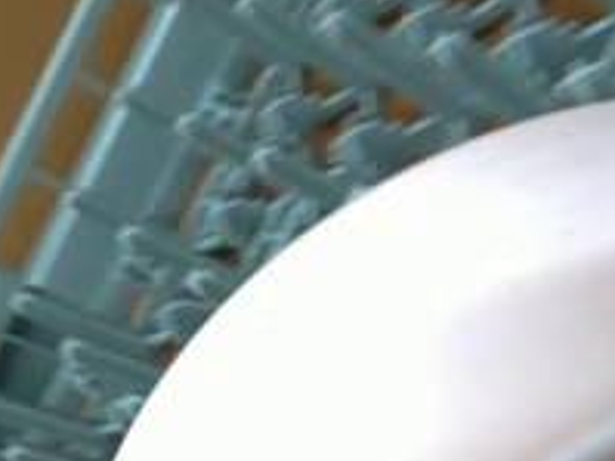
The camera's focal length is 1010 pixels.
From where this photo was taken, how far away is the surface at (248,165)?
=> 47 centimeters
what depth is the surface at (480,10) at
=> 43 centimeters
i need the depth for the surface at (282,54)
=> 49 centimeters
